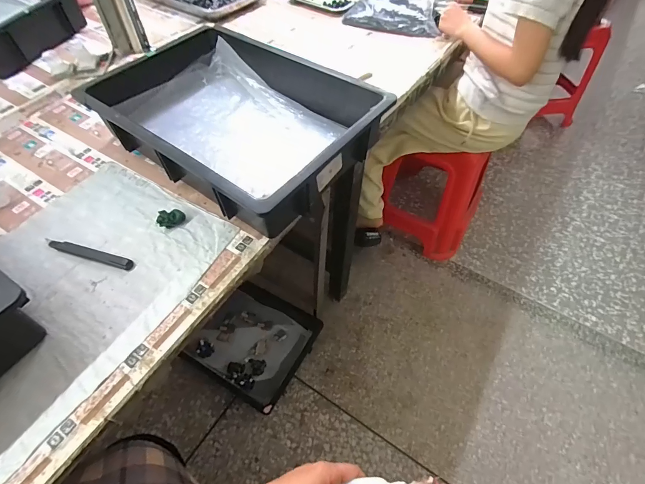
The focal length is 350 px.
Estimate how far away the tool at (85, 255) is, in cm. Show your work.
Edges: (48, 242), (134, 266)
Actual size across the view: about 12.8 cm
Size in the image = sqrt((134 - 48)^2 + (266 - 242)^2) = 89 px
Depth = focal length * actual size / size in the image = 350 * 12.8 / 89 = 50.3 cm
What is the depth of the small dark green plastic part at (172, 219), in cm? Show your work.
Edges: (155, 220), (186, 217)
Actual size across the view: about 4.6 cm
Size in the image = sqrt((186 - 155)^2 + (220 - 217)^2) = 31 px
Depth = focal length * actual size / size in the image = 350 * 4.6 / 31 = 51.9 cm
